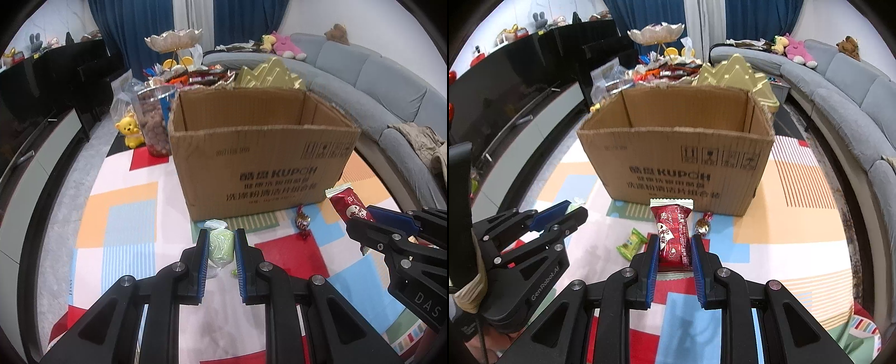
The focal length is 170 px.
Of the surface at <616, 191> and the surface at <799, 111>, the one in front from the camera's view is the surface at <616, 191>.
Of the red snack packet at <674, 238> and the green-yellow candy at <632, 243>, the one in front from the camera's view is the red snack packet.
Of the box at <680, 165> and the red-gold foil candy at <703, 224>, the one in front from the camera's view is the box.
Of the surface at <788, 224> and the surface at <670, 170>, the one in front from the camera's view is the surface at <670, 170>.
Of the surface at <775, 199> and the surface at <731, 294>, the one in front from the camera's view is the surface at <731, 294>.
The surface at <768, 242> appears at a camera distance of 23.5 centimetres.
The distance separating the green-yellow candy at <632, 243> and the box at <680, 165> is roughly 13.8 centimetres.
